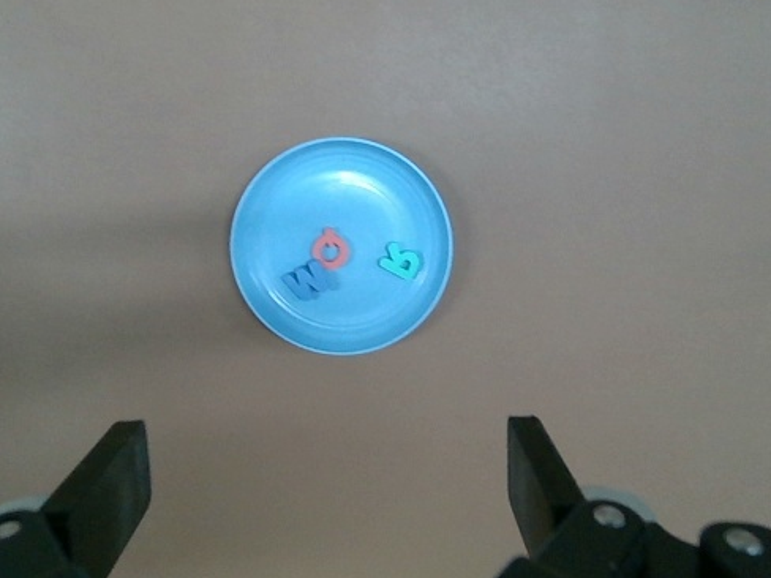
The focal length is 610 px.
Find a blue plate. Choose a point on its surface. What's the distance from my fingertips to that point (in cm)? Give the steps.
Where the fingertips would meet: at (329, 427), depth ≈ 16.4 cm
Blue plate: at (340, 237), depth ≈ 56.1 cm
Forward = object depth − fingertip depth = 56.1 − 16.4 = 39.7 cm
Right of the fingertips ≈ -1.6 cm
Down from the fingertips ≈ -3.0 cm
Total distance = √(forward² + right² + down²) = √(39.7² + (-1.6)² + (-3.0)²) = 39.8 cm
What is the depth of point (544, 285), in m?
0.57
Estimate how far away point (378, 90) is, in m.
0.55
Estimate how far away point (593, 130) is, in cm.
55.7
